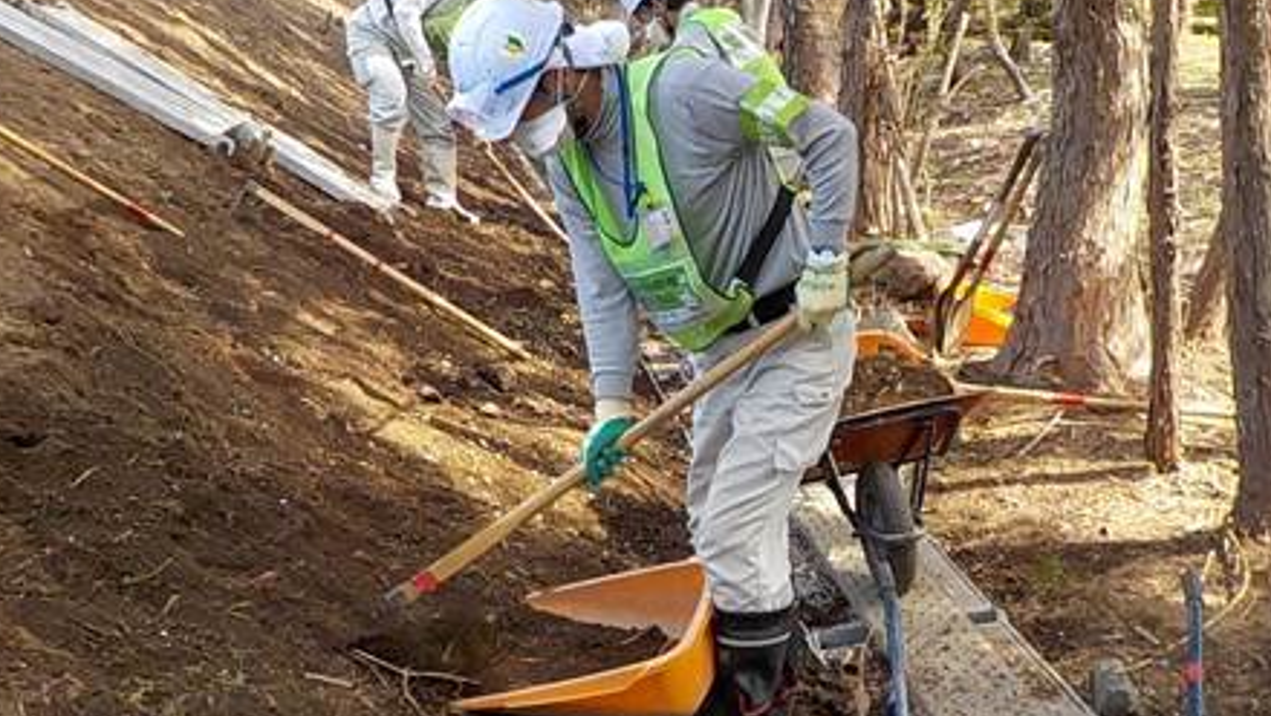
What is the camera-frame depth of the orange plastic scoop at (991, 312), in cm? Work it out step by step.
Edge pixels: (998, 285), (976, 348)
Physical size parallel to the image plane ≈ 31.8 cm
Size in pixels = √((998 − 976)² + (348 − 285)²) = 67 px
Focal length ≈ 1690 px
Depth = focal length × physical size / size in pixels = 1690 × 31.8 / 67 = 802.1 cm
